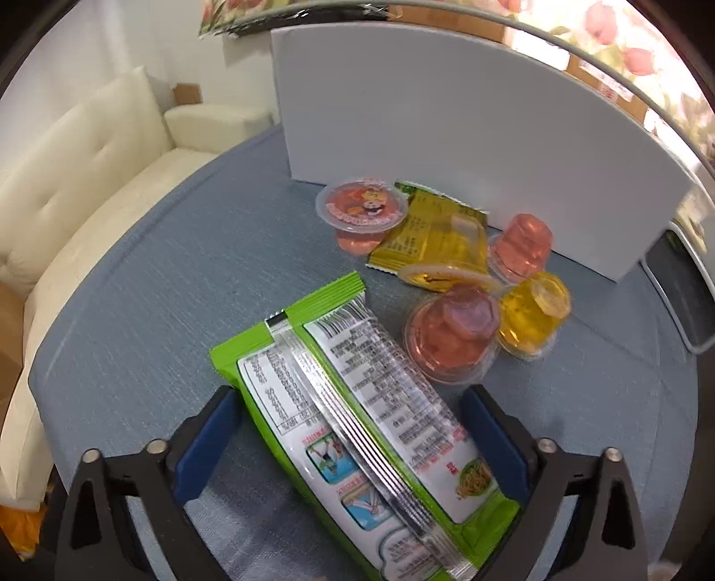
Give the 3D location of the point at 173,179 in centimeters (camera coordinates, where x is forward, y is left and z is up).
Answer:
(65.8, 56.3, 40.7)

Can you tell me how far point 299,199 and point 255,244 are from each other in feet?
0.157

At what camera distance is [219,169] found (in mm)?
207

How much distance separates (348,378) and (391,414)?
0.068 ft

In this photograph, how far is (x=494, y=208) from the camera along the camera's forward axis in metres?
0.149

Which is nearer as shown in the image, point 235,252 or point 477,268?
point 477,268

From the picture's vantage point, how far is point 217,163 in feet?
0.704

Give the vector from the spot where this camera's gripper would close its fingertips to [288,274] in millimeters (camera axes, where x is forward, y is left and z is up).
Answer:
(15, 35, 53)

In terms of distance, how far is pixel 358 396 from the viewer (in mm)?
96

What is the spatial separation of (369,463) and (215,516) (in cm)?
7.5

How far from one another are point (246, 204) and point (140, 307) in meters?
0.103

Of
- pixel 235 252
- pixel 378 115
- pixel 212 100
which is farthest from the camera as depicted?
pixel 212 100

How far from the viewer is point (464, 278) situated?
0.354 ft

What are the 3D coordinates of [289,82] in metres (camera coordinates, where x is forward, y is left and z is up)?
(0.118, 0.037, 0.134)

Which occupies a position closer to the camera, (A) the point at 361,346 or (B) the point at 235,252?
(A) the point at 361,346

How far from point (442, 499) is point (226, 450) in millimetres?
90

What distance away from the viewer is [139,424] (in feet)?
0.330

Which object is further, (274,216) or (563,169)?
(274,216)

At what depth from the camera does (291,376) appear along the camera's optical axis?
0.328ft

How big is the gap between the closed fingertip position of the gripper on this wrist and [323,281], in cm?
5.3

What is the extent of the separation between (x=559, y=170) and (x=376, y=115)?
0.356 ft

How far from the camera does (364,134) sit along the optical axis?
13.9cm

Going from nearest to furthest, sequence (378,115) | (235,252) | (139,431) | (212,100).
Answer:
1. (139,431)
2. (378,115)
3. (235,252)
4. (212,100)

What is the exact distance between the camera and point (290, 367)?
4.01 inches

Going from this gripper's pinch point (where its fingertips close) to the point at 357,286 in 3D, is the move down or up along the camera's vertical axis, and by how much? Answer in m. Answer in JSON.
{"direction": "up", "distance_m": 0.045}

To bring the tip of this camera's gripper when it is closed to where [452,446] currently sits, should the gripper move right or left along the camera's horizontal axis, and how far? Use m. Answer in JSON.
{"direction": "right", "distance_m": 0.038}

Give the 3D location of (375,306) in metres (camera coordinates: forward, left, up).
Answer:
(0.135, -0.011, 0.001)
